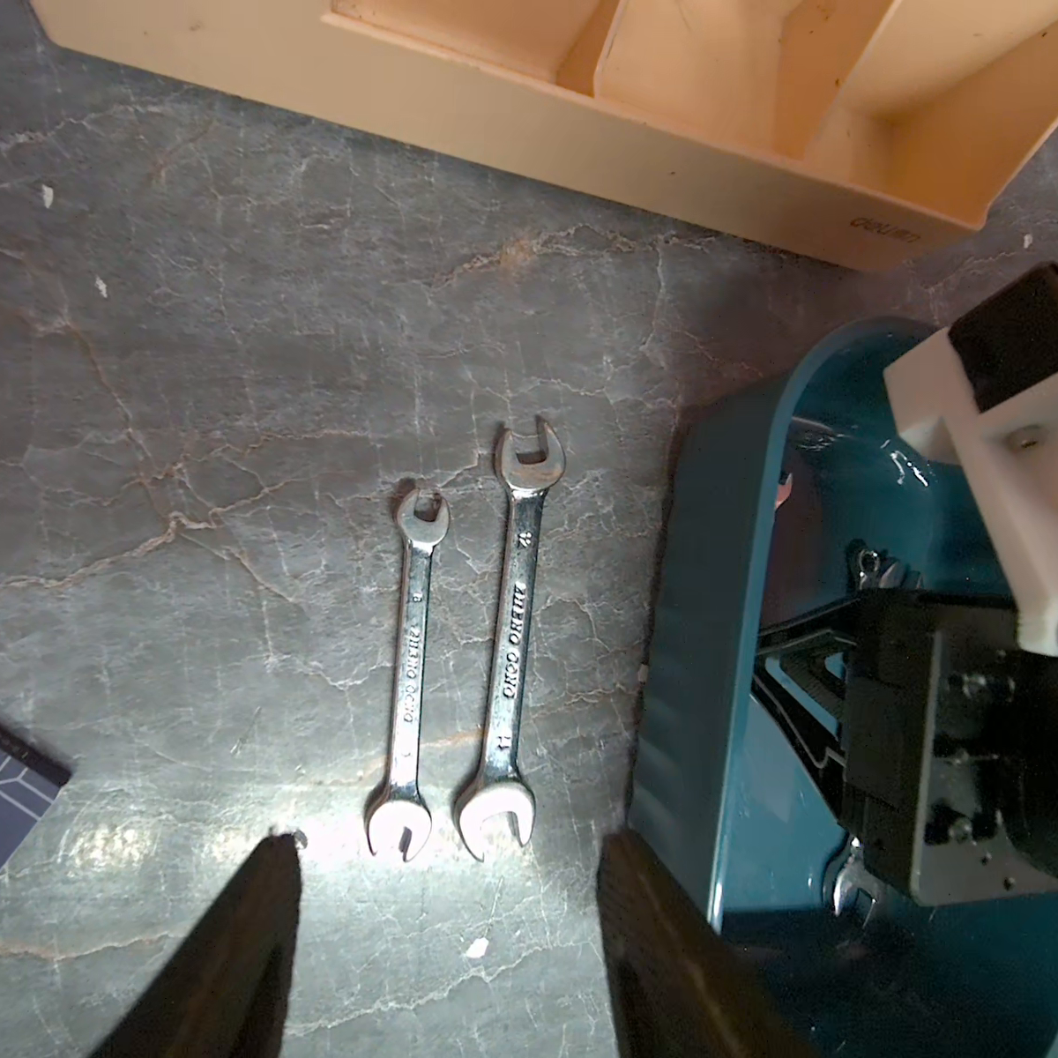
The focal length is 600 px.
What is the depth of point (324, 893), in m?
0.207
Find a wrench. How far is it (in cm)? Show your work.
Pixel: (399, 821)
Opposite edges: (396, 850), (416, 489)
Span in the image = sqrt((416 - 396)^2 + (850 - 489)^2) = 362 px
Actual span ≈ 12.1 cm
Distance from the camera = focal length * actual span / span in the image = 600 * 12.1 / 362 = 20.1 cm
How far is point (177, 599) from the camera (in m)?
0.194
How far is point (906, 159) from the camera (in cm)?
25.1
